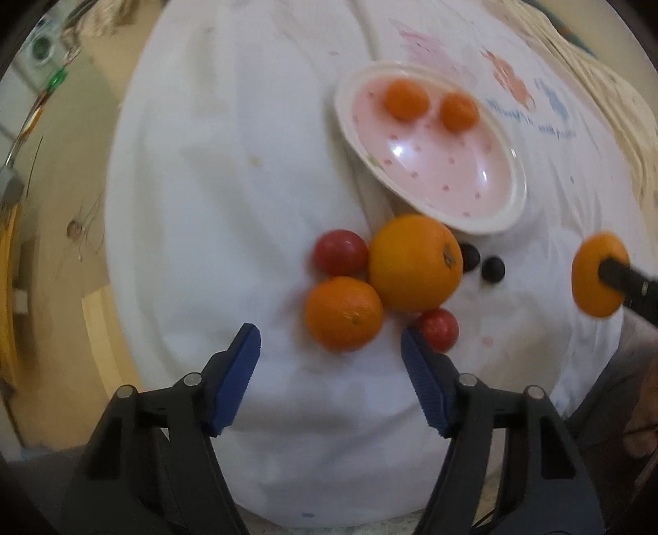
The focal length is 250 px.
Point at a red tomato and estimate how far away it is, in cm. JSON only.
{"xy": [341, 251], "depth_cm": 14.5}
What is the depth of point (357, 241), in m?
0.15
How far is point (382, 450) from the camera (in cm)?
13.4
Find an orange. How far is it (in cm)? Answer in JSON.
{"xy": [344, 315], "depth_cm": 12.7}
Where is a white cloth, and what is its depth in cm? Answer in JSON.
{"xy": [231, 166], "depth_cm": 14.4}
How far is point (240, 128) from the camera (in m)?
0.15
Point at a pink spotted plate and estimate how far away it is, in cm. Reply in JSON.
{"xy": [467, 181], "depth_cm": 20.6}
